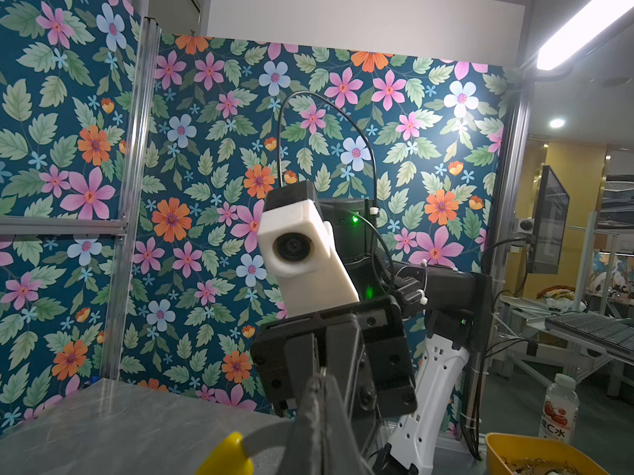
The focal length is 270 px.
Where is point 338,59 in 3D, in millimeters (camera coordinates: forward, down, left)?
(730, -453, -58)

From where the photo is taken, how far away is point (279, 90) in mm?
749

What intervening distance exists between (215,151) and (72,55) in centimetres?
33.0

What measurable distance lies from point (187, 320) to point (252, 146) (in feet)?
1.673

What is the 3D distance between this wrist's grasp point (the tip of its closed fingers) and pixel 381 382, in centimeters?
10.3

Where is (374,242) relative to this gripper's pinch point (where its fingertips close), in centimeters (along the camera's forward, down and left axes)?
(18.6, -4.7, -5.9)

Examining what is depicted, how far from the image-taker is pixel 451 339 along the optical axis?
436 millimetres

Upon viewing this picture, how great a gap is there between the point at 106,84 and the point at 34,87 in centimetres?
17.3

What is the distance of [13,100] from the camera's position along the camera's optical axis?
50.6 centimetres

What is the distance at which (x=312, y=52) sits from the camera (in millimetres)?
737

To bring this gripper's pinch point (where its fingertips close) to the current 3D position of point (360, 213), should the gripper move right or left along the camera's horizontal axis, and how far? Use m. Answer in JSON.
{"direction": "right", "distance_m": 0.042}

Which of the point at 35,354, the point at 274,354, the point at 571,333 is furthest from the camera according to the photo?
the point at 35,354

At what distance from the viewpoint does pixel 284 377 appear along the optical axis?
0.181m

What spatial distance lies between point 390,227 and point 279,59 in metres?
0.534

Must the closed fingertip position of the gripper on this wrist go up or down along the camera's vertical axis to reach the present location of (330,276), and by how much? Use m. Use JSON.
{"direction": "up", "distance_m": 0.028}

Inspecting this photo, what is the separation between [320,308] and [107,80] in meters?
0.834

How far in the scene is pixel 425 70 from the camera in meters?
0.710

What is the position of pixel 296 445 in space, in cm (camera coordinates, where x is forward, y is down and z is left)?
(6.4, 4.7, 0.5)

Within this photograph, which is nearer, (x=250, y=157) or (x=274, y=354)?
(x=274, y=354)

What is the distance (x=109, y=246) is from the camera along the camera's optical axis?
2.484ft

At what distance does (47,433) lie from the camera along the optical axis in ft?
1.803

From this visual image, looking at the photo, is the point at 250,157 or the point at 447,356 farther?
the point at 250,157

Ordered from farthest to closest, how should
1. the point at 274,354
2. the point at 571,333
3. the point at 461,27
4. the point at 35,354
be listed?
the point at 461,27 → the point at 35,354 → the point at 571,333 → the point at 274,354

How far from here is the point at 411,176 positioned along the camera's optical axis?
0.717 meters

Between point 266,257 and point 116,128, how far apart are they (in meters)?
0.825

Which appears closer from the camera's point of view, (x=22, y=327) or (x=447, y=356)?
(x=447, y=356)

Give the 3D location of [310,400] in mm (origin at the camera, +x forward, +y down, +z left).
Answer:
(78, 45, 2)
